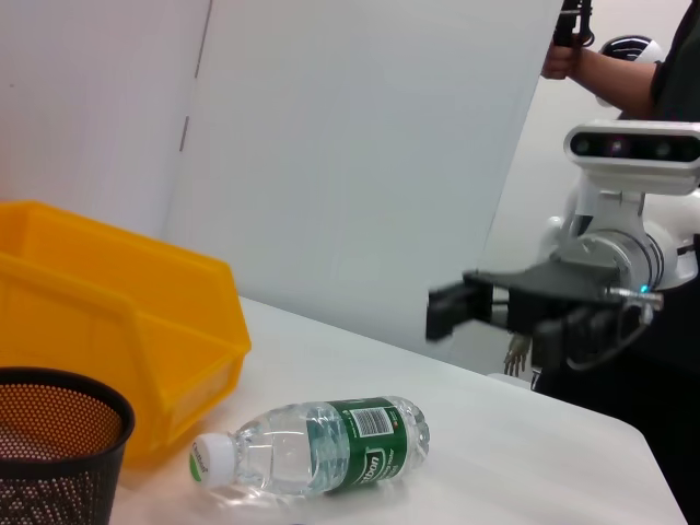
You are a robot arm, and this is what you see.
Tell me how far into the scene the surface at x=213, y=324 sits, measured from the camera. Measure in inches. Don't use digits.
Twenty-one inches.
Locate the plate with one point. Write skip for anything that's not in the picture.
skip
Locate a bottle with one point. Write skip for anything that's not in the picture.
x=317, y=446
